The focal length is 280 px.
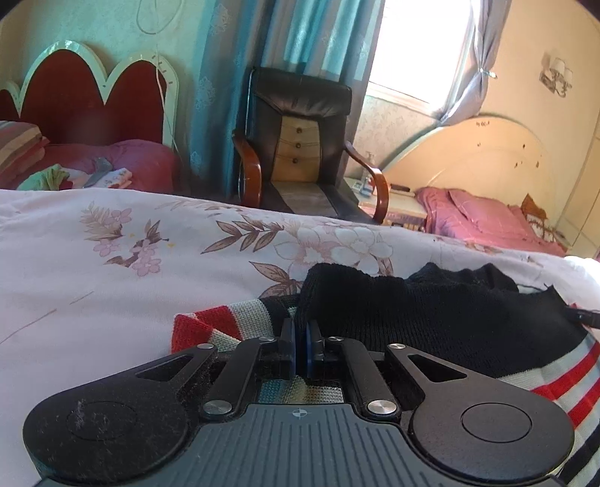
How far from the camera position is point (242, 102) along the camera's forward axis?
102.8 cm

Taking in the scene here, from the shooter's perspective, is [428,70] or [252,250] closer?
[252,250]

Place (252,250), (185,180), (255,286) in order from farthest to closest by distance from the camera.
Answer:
(185,180)
(252,250)
(255,286)

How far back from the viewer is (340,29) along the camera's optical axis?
3.068 ft

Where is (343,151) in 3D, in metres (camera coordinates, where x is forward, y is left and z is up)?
(1.195, -0.190, 0.485)

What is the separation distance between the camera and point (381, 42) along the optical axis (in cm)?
106.1

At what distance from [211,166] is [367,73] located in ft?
2.788

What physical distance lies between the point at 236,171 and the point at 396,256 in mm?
1159

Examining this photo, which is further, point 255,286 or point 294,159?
point 294,159

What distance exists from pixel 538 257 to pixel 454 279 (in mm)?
304

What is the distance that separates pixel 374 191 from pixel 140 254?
1348 millimetres

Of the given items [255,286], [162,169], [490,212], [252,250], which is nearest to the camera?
[255,286]

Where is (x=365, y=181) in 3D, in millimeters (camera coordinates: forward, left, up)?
(1403, -335, 407)

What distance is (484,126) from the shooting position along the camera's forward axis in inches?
51.72

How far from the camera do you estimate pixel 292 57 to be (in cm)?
102.0

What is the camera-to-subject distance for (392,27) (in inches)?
39.61

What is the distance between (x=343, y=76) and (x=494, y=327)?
1.272m

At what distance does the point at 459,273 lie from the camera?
24.5cm

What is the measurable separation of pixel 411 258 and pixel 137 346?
22.5cm

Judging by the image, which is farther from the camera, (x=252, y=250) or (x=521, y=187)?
(x=521, y=187)

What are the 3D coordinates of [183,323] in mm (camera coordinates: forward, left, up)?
(114, 51, -28)

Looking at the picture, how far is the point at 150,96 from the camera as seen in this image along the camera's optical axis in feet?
3.280

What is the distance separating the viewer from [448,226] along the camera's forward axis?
1297mm
